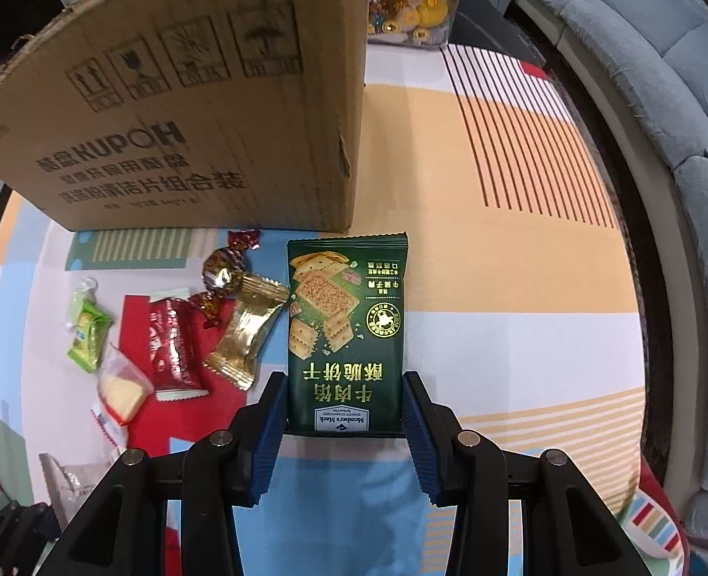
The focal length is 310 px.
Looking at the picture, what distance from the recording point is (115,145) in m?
0.092

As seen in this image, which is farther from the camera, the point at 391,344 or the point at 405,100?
the point at 405,100

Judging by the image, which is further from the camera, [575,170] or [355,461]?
[575,170]

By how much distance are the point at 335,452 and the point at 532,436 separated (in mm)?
118

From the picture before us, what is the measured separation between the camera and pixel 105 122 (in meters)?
0.078

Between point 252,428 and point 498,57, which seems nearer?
point 252,428

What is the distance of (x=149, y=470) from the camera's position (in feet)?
0.199

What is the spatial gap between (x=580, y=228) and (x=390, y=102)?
179mm

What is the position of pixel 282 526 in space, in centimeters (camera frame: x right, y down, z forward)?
(-3.9, 13.5, 13.3)

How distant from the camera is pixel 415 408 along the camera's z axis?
0.315 ft

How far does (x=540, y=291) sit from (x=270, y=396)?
0.559 feet

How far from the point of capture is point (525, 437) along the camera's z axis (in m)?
0.149

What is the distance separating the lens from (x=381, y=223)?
0.601 feet

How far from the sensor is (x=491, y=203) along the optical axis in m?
0.191

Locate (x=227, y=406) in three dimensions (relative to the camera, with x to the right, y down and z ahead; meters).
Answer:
(-0.070, 0.065, 0.152)

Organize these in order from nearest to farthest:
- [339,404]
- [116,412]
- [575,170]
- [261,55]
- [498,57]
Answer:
[261,55] → [339,404] → [116,412] → [575,170] → [498,57]

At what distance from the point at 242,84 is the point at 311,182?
5.7 centimetres

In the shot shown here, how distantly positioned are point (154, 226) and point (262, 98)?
0.142 metres

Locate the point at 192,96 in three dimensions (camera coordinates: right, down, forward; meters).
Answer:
(-0.051, -0.062, 0.076)

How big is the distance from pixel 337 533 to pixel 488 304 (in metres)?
0.159

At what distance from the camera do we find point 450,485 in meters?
0.063

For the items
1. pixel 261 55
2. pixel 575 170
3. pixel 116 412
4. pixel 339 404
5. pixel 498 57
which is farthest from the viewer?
pixel 498 57

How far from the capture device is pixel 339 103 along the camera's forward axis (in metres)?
0.084
